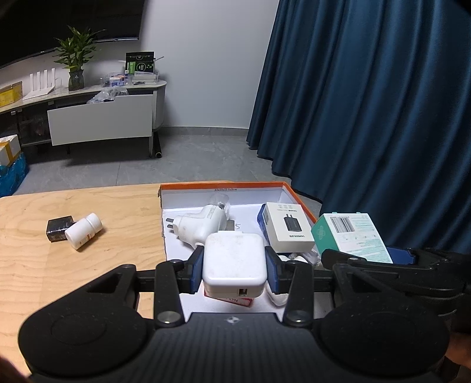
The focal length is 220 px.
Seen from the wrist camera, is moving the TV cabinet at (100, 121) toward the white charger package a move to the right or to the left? right
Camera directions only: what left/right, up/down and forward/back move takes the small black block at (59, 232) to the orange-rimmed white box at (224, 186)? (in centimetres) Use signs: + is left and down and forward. -23.9, -7.0, 12.2
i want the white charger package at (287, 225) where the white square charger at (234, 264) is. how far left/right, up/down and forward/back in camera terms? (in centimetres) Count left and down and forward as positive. 6.9, 0.6, -15.8
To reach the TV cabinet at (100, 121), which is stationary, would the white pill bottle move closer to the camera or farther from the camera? farther
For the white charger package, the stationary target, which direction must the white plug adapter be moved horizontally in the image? right
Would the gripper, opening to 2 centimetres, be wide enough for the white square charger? no
